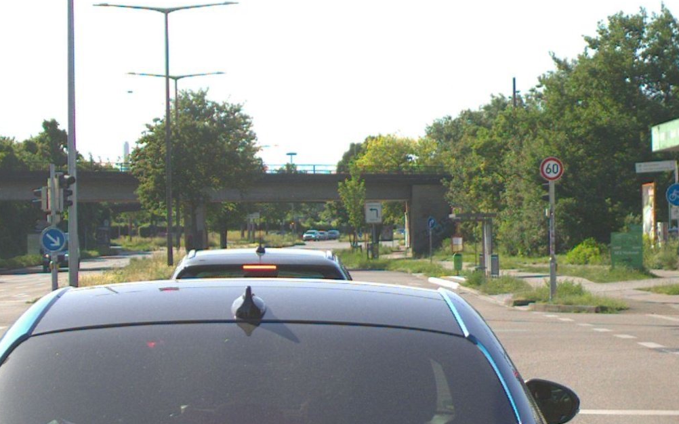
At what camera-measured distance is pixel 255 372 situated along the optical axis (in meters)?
4.98

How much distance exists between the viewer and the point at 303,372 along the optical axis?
515cm

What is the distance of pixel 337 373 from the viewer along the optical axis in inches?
206

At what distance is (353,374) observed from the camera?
527 centimetres

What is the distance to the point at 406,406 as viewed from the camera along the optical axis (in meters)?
5.17

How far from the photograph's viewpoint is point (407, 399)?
5.16m
